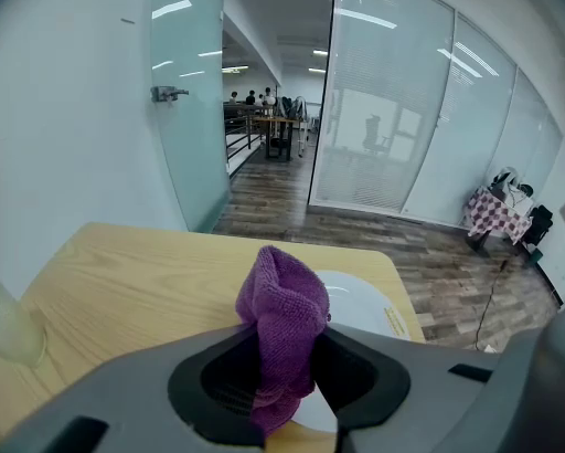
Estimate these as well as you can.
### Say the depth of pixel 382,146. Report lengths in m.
The depth is 1.388 m.

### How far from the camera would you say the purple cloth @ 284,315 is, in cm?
Its depth is about 7.1 cm.

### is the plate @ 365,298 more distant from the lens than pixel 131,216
Nope.

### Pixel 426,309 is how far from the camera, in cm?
85.4 cm or so.

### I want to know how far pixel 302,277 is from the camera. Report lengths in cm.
That's 9.7 cm.

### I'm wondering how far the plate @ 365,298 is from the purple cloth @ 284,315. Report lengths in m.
It comes to 0.140 m.

